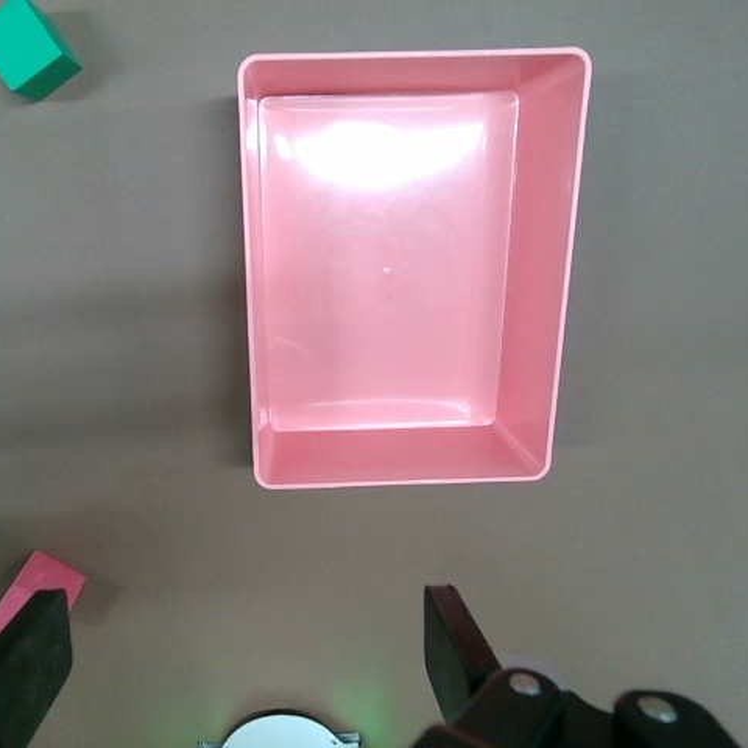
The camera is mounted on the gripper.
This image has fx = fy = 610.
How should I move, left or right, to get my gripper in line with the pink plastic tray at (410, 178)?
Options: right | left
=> right
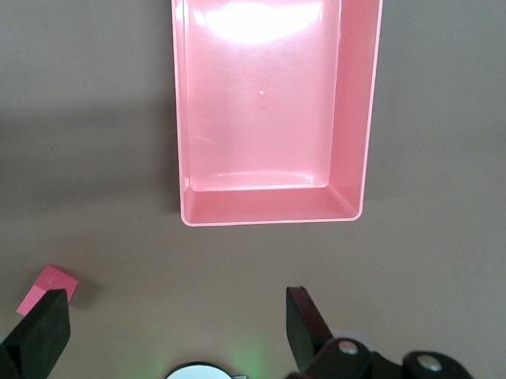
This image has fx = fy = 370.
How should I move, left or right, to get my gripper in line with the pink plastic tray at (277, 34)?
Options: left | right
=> right
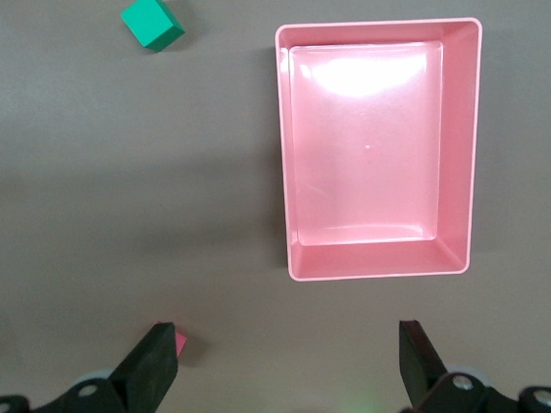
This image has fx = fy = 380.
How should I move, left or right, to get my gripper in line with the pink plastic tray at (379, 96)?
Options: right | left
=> right
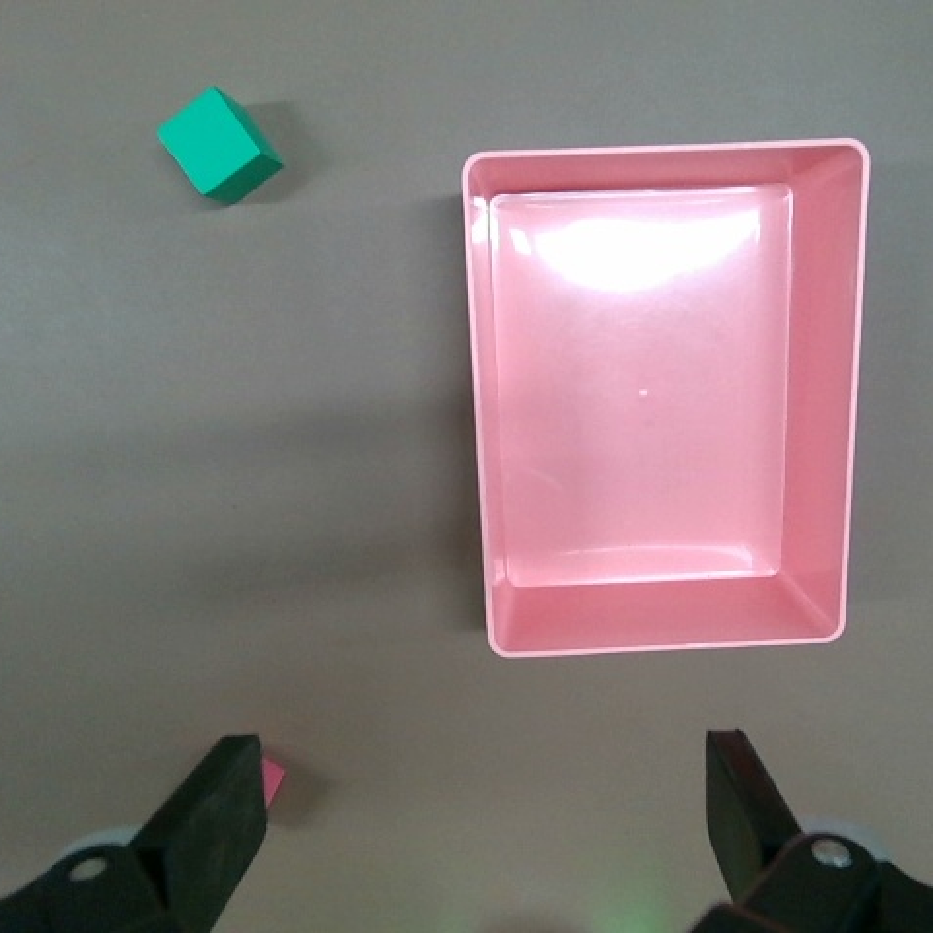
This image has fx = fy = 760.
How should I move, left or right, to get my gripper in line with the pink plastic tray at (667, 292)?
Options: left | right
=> right
